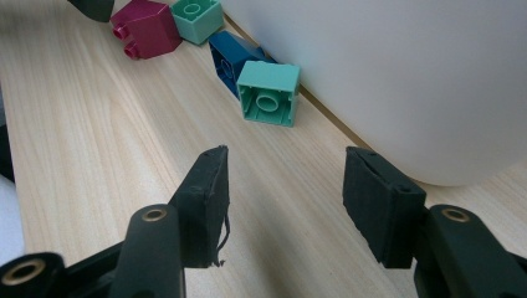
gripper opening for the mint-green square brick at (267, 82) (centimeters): 3.3
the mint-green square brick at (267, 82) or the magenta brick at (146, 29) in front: mint-green square brick
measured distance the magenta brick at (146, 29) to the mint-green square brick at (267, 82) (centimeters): 11.1
